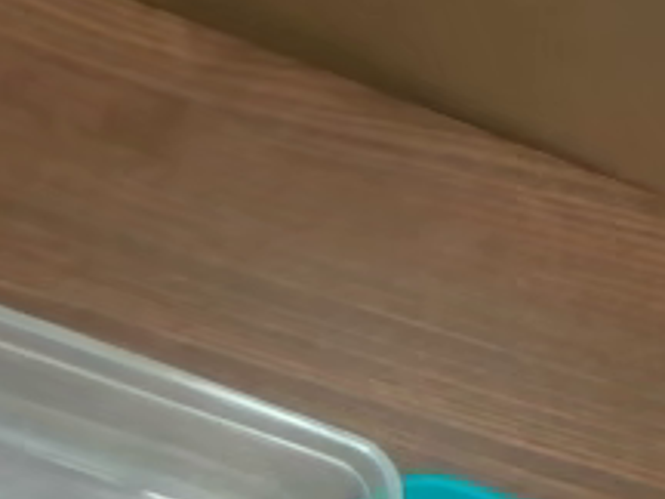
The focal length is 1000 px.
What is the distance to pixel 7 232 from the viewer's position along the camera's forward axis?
17.01 inches

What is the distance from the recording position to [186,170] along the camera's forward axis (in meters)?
0.470

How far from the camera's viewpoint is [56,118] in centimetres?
46.4

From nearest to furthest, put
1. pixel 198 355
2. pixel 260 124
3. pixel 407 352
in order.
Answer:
pixel 198 355 → pixel 407 352 → pixel 260 124

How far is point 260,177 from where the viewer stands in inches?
18.91

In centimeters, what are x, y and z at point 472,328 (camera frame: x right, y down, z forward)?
(6.6, 3.8, 47.5)

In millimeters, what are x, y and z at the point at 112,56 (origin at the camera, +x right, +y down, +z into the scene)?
(-105, -91, 487)

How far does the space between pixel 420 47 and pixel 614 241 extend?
5.62 inches

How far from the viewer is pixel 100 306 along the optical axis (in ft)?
1.404

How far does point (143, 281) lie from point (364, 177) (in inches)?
4.91

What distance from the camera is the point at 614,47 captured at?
0.462 metres

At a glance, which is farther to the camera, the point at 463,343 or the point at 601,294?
the point at 601,294

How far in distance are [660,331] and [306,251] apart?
0.186 meters

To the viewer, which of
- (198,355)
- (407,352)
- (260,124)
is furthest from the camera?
(260,124)

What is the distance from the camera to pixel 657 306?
0.511 meters

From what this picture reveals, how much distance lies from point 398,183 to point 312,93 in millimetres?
63

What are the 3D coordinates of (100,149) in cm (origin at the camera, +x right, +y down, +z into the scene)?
(-10.6, -4.5, 46.3)

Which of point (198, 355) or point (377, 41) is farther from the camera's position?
point (377, 41)

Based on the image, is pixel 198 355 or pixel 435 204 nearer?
pixel 198 355

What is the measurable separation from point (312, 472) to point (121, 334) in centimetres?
12.9

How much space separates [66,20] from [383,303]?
0.204m

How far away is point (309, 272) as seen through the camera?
1.523ft

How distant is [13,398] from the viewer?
36.8 centimetres
